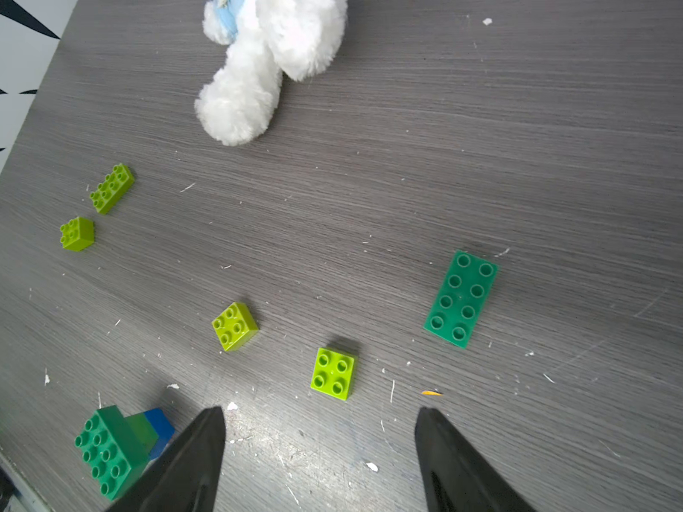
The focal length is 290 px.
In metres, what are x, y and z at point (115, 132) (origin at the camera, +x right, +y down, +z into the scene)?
(-0.352, -0.178, 0.428)

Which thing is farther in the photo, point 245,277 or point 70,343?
point 70,343

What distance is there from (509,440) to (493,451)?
0.043ft

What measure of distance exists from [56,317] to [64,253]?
0.088 m

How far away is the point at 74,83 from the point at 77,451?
57.0cm

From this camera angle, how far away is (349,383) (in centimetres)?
23.3

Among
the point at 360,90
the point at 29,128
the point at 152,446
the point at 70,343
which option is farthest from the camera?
the point at 29,128

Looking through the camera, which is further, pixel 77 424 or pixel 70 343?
pixel 70 343

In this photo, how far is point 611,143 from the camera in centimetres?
23.6

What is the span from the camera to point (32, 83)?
528mm

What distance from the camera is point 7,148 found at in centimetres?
51.9

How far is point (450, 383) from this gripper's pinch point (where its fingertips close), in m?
0.167

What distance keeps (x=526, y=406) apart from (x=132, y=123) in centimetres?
57.3

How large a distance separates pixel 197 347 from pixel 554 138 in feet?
1.259

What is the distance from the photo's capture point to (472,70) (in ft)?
0.924

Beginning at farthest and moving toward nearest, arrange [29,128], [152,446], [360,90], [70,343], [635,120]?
1. [29,128]
2. [70,343]
3. [360,90]
4. [152,446]
5. [635,120]

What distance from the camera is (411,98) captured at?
0.962 ft

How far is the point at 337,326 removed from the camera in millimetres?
264

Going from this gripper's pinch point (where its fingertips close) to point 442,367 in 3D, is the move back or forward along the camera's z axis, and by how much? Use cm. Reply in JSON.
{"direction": "forward", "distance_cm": 13.9}

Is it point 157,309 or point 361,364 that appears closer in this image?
point 361,364

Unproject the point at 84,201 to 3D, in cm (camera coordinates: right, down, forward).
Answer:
(-39.0, -7.8, 41.5)

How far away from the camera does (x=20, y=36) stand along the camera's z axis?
19.78 inches

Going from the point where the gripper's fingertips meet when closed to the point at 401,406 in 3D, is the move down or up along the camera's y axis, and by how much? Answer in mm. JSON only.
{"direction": "down", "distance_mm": 63}

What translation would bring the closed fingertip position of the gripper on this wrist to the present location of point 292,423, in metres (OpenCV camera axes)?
(-0.040, 0.090, 0.162)

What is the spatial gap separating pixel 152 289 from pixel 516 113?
42.1 centimetres

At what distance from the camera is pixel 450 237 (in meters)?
0.254

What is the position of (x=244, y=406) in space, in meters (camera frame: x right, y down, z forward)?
(-0.095, 0.136, 0.272)
